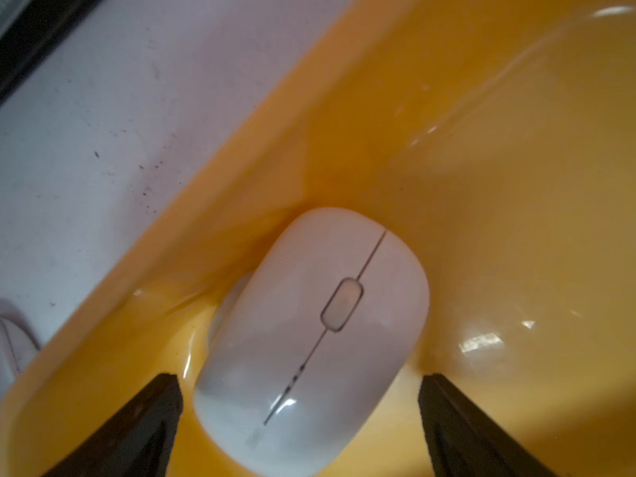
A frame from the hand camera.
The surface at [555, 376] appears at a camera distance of 104 mm.
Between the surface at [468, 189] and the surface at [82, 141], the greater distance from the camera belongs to the surface at [82, 141].
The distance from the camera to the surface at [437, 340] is 111 mm.
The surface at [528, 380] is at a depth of 106 mm.
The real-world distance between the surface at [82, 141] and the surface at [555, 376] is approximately 228 mm.
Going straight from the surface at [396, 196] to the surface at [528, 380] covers 82 mm.
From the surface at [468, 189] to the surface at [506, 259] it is 27 mm.
